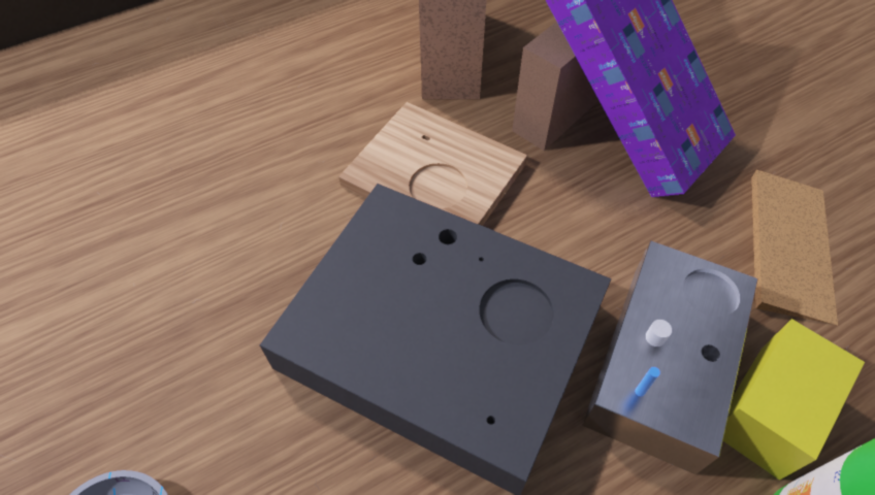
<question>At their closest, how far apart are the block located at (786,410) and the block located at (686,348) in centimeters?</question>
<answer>Around 0.4 centimeters.</answer>
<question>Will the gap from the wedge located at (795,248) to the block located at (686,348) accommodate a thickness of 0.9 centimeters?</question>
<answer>Yes.</answer>
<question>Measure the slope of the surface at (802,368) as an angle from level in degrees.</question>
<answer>Around 0 deg.</answer>
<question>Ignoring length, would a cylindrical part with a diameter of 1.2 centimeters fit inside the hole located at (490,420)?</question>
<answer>No.</answer>
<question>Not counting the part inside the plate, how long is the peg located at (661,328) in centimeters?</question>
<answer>Around 1.5 centimeters.</answer>
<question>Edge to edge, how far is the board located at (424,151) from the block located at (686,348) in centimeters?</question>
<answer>Around 13.1 centimeters.</answer>
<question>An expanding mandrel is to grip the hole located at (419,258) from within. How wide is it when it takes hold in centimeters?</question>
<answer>Around 1.1 centimeters.</answer>
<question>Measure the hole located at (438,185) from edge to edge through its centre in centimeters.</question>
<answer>Around 5.2 centimeters.</answer>
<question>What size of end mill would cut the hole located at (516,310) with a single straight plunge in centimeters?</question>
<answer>Around 5.4 centimeters.</answer>
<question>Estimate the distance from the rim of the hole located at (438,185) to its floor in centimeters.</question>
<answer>Around 0.4 centimeters.</answer>
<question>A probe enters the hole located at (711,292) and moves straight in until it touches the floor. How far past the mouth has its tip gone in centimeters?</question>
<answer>Around 0.6 centimeters.</answer>
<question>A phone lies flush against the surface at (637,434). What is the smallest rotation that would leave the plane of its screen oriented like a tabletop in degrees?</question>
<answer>Around 90 deg.</answer>
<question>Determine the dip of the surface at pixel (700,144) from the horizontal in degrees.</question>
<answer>Around 43 deg.</answer>
